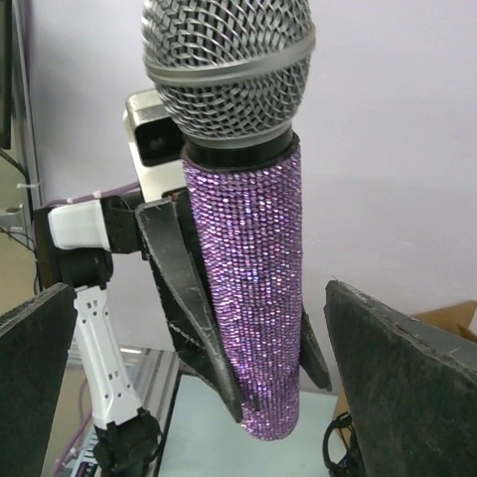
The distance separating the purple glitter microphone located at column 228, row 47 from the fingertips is 7.8 cm.
